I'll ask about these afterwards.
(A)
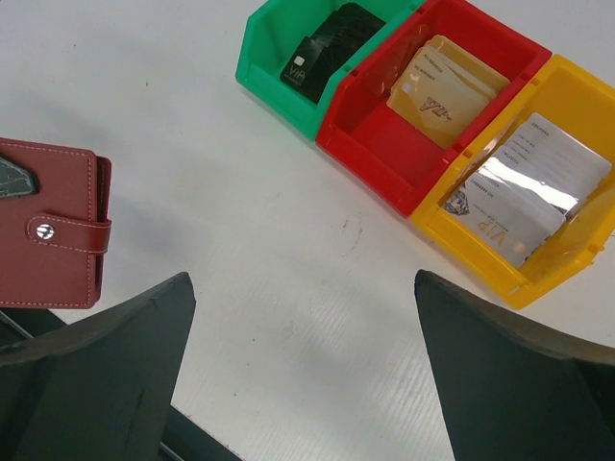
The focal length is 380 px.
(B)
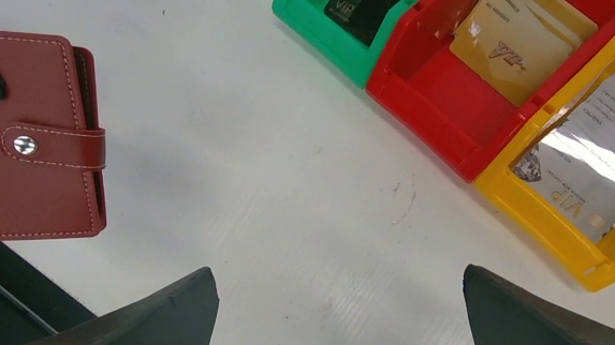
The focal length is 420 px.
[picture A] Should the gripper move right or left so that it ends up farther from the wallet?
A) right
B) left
A
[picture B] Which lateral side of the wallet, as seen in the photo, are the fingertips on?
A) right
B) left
A
